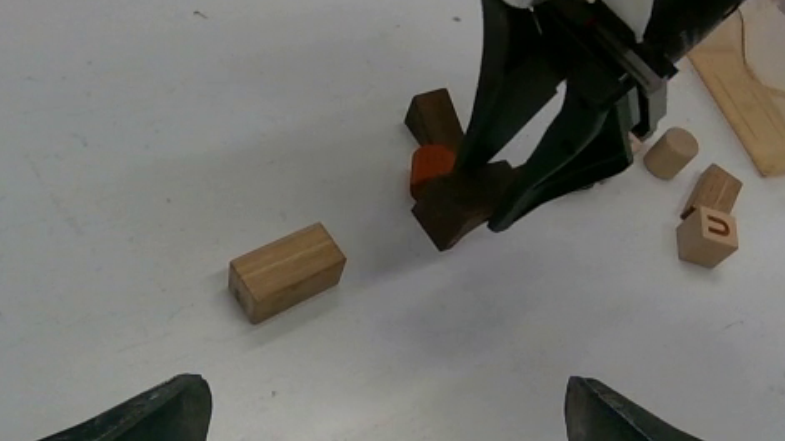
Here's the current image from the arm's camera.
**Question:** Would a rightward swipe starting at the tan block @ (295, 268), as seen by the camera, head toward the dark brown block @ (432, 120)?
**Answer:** yes

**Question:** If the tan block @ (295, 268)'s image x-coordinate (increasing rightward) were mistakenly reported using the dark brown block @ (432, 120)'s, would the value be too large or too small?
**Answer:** too large

